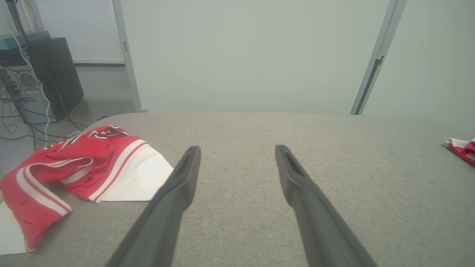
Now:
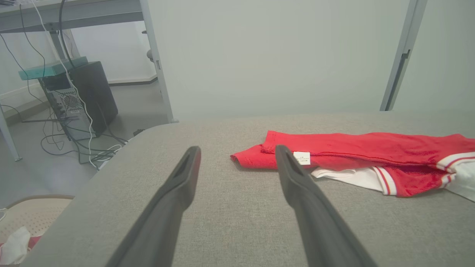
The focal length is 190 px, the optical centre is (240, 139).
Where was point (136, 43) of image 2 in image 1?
[107, 20]
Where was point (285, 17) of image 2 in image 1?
[265, 9]
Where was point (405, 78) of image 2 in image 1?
[376, 83]
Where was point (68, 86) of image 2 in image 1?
[24, 62]
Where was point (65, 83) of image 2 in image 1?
[19, 59]
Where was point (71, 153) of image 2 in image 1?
[26, 138]
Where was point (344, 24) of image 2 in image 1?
[323, 23]
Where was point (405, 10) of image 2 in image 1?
[382, 16]
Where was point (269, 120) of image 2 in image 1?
[239, 117]
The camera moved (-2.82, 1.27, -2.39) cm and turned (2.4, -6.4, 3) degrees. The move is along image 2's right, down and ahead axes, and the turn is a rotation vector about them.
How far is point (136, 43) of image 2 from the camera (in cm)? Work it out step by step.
Match in image 1: (107, 20)
Lens distortion: too large to triangulate
Depth by eye ~ 257.0 cm
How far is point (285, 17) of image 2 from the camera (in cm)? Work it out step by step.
Match in image 1: (265, 9)
Lens distortion: small
With the camera's turn undone = (265, 9) rotated by (-2.4, 6.4, -3) degrees = (279, 16)
Parallax in x = 279 - 285 = -6 px, too small to triangulate
Depth by eye ~ 69.2 cm
